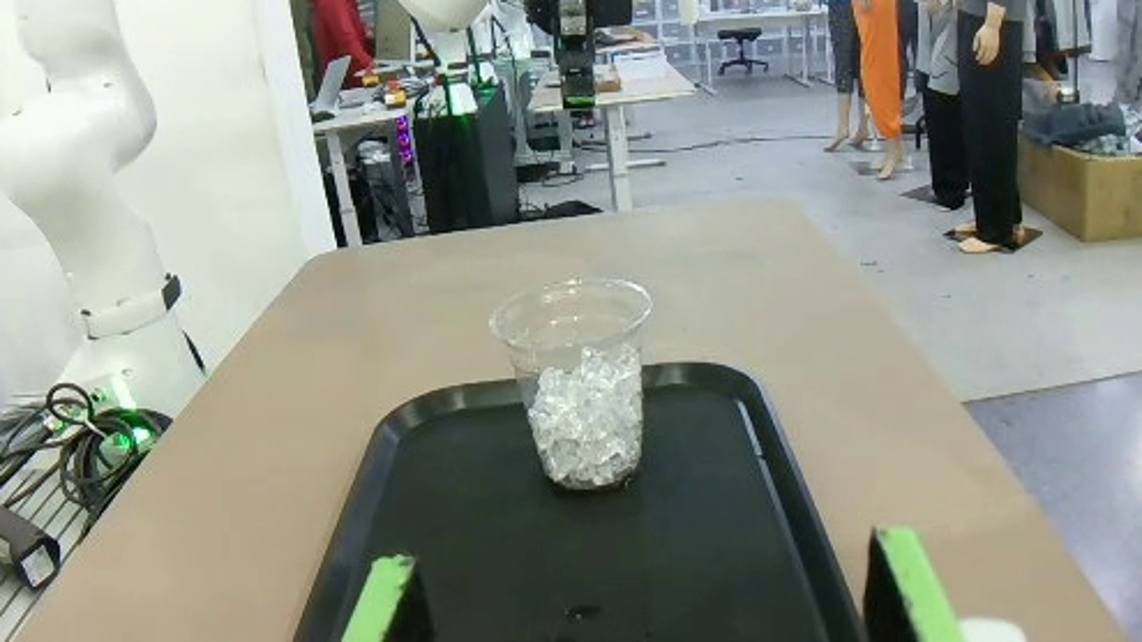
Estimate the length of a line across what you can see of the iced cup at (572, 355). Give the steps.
Actual size ~ 11.6 cm
Endpoints: (572, 280), (572, 488)
Size in pixels = 488 - 280 = 208 px
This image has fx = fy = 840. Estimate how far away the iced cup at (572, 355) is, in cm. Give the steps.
Distance from the camera = focal length * actual size / size in pixels = 840 * 11.6 / 208 = 46.8 cm
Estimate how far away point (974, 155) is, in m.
2.997
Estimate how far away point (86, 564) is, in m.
0.450
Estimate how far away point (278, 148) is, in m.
1.865
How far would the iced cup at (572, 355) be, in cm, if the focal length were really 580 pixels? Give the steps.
Distance from the camera = focal length * actual size / size in pixels = 580 * 11.6 / 208 = 32.3 cm
